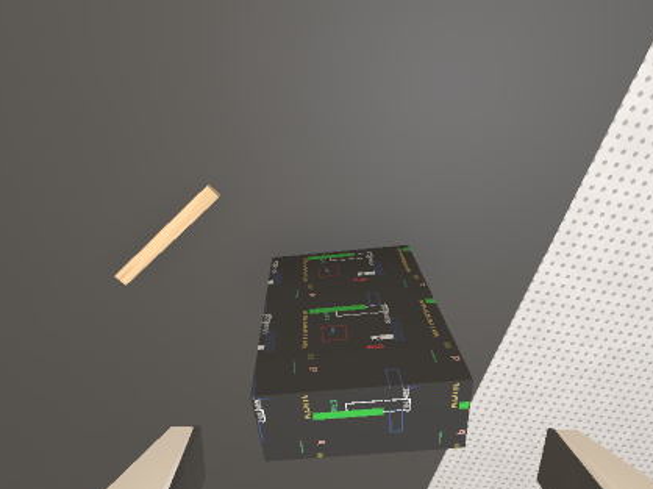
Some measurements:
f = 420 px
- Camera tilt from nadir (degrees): 26
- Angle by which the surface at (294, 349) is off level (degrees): 90
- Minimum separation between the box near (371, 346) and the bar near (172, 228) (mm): 59
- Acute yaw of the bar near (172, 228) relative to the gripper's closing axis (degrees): 42
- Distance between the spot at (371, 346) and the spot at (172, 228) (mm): 167
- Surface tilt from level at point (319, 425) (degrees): 0
